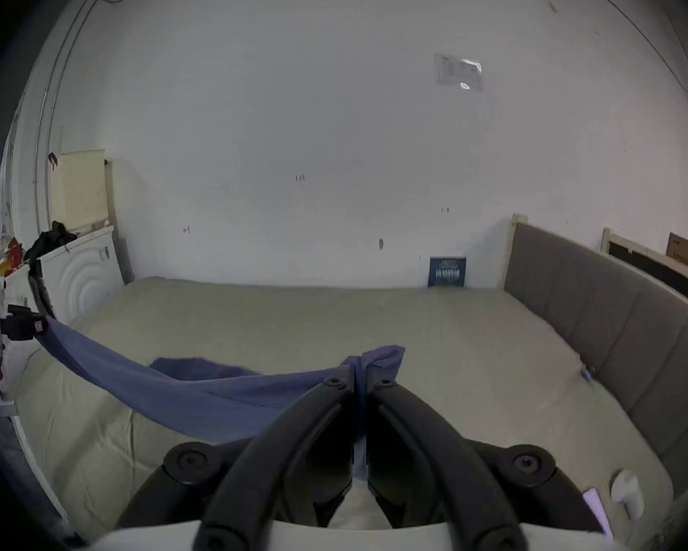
1. Please report the distance between the lens and the spot at x=472, y=244. [centimetres] Leave out the unit.
93.6
2. Of the two, the spot at x=494, y=324 and the spot at x=428, y=306, which one is farther back?
spot at x=428, y=306
3. I'd like the distance from the camera to the spot at x=201, y=110. [centimetres] Leave out the unit.
79.9
4. At what distance from the camera does the spot at x=432, y=203 appear in centimetres? Leave out the unit.
89.2
5. depth from camera for the spot at x=536, y=96
[centimetres] Leave out the unit.
62.4
6. the camera and the spot at x=310, y=324 more than 180 centimeters apart? Write 1 for yes and 0 for no.
0
7. Judging from the image, how far is the spot at x=536, y=96 from the spot at x=310, y=324 in centimetres? Leave out the unit.
142.1
